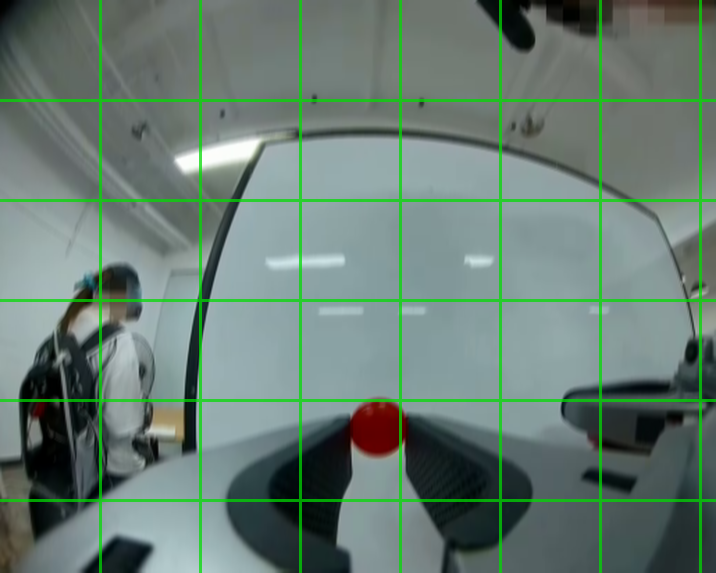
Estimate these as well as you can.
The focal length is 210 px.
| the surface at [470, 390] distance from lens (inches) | 6.9 |
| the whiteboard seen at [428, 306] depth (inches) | 8.4 |
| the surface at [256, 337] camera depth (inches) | 8.6 |
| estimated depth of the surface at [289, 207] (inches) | 11.3 |
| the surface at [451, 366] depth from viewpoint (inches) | 7.4 |
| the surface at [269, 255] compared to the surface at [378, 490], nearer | surface at [378, 490] |
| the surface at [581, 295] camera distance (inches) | 7.8 |
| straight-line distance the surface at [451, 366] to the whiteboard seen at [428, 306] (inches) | 2.6 |
